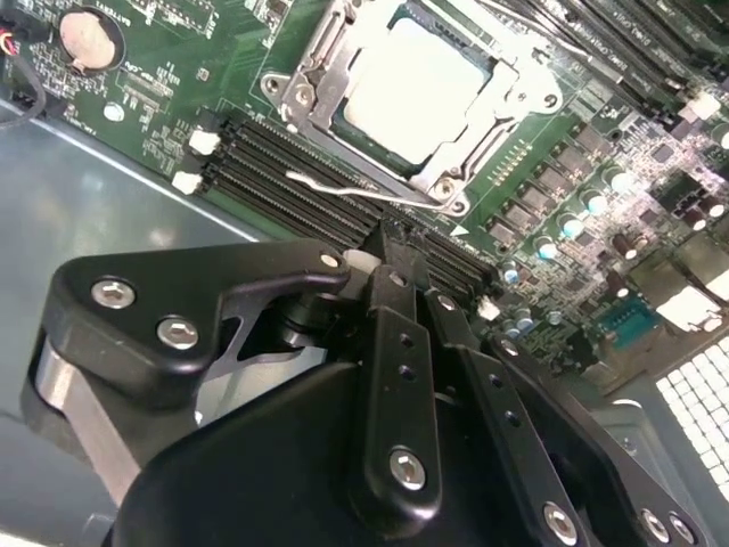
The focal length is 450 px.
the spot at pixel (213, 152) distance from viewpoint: 182 mm.
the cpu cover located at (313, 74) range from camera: 170 mm.
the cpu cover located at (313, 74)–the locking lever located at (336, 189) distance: 49 mm.
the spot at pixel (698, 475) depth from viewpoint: 173 mm.
